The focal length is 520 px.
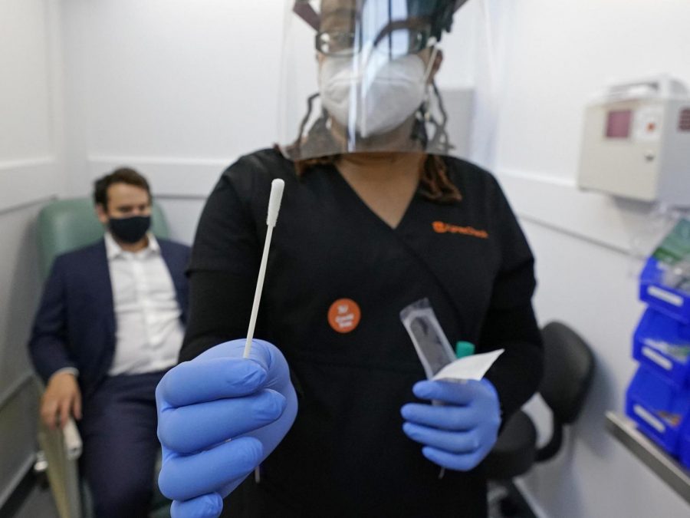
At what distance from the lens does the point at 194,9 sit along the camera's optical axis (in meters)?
2.04

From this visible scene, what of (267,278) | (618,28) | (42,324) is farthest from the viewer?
(42,324)

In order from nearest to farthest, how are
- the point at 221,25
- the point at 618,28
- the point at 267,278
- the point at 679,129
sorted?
the point at 267,278
the point at 679,129
the point at 618,28
the point at 221,25

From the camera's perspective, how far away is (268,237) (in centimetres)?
39

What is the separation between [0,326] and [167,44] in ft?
3.95

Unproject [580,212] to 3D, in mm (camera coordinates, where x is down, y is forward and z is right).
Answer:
(-129, 1437, 650)

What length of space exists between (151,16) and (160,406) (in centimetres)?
199

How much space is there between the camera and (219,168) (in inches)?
85.0

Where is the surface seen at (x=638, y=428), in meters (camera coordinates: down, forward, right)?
(0.32, 0.97, 0.55)

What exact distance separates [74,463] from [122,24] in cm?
163

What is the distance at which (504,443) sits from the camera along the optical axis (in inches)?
53.0

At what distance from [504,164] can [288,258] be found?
148 cm

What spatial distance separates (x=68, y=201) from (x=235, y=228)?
1498 mm

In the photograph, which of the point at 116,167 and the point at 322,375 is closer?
the point at 322,375

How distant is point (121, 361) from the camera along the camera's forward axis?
60.5 inches

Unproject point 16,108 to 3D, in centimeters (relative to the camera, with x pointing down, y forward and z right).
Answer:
(-49, 170, -107)

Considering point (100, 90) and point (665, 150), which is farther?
point (100, 90)

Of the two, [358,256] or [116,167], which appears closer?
[358,256]

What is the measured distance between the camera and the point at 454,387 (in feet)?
2.29

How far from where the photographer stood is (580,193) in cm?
144

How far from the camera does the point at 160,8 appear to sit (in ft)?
6.68

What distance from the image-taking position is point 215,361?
44 cm

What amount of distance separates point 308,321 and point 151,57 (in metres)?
1.79
